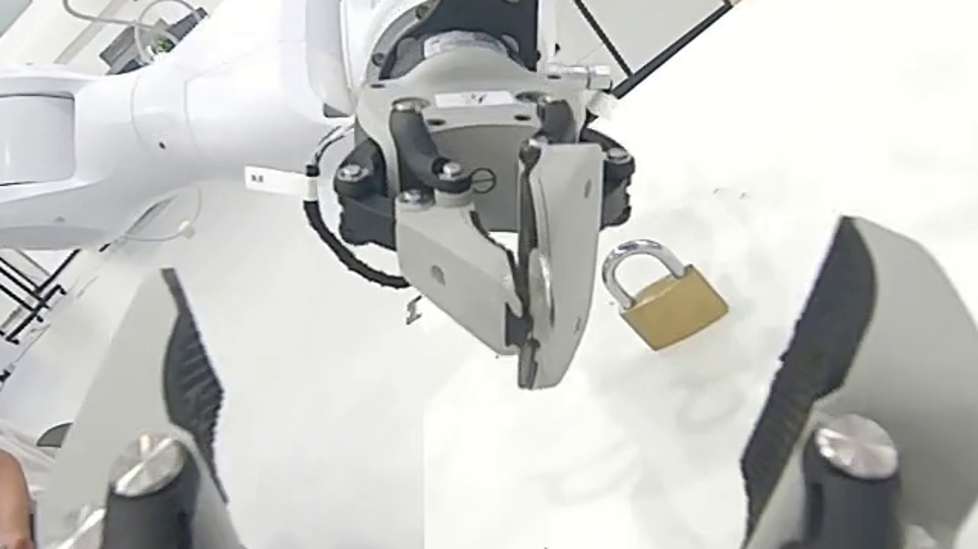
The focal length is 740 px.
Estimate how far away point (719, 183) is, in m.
0.438
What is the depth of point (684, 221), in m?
0.440
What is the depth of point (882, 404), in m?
0.080
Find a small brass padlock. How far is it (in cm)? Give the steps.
Location: (678, 301)
Edges: (625, 320), (687, 265)
Apparent size = √((687 − 625)² + (320 − 265)²) = 83 px
Physical size ≈ 4.1 cm
Depth = focal length × physical size ÷ apparent size = 740 × 4.1 ÷ 83 = 36.6 cm
